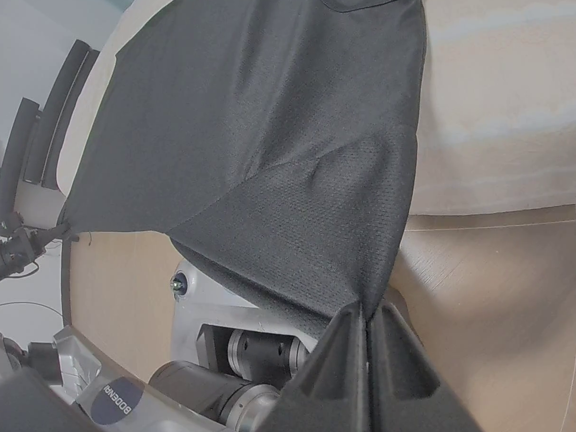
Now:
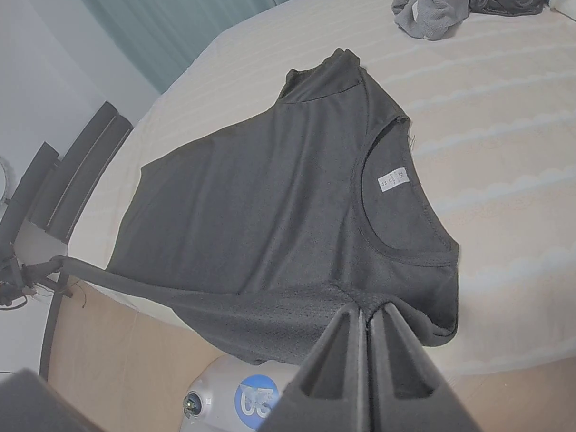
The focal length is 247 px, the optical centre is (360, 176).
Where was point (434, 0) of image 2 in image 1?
out of view
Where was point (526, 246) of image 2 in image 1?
[504, 1]
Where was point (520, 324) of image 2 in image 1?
[507, 74]
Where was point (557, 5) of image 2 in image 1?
out of view
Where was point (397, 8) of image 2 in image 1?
out of view
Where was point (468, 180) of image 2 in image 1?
out of view
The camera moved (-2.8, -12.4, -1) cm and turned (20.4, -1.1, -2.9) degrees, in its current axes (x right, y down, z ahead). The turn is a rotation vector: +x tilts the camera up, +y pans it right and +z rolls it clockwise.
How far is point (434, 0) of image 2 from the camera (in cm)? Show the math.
Same point in image 1: out of view, so can't triangulate
Depth: about 38.2 cm
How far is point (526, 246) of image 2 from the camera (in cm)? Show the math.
Same point in image 1: (504, 1)
Lens distortion: too large to triangulate
Depth: about 18.3 cm
